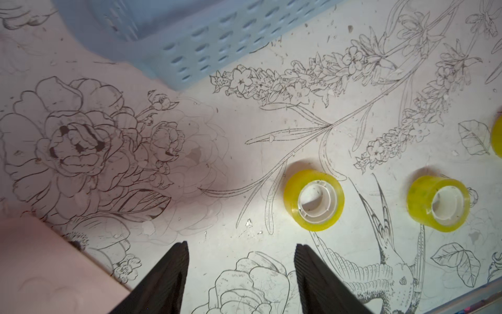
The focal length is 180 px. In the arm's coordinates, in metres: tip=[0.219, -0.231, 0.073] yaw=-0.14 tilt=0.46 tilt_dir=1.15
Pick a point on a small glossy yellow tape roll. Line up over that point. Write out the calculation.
Small glossy yellow tape roll: at (440, 211)
Spot straight below the gripper: (233, 212)
Error right in the picture ≈ 0.207 m
Error up in the picture ≈ -0.005 m
Picture right, in the arm's axes = (cos(yaw), sin(yaw)) = (cos(-0.14), sin(-0.14)) = (0.990, -0.140)
Picture up, in the arm's axes = (-sin(yaw), cos(yaw)) = (0.140, 0.990)
Move = error right · picture right + error up · picture up = 0.207 · (0.990, -0.140) + (-0.005) · (0.140, 0.990) = (0.204, -0.034) m
Target = tip + move = (0.219, -0.231) + (0.204, -0.034) = (0.423, -0.265) m
Length of the move = √(0.204² + (-0.034)²) = 0.207 m
Lined up to begin with (within 0.02 m)? 0.207 ≥ 0.02, so no
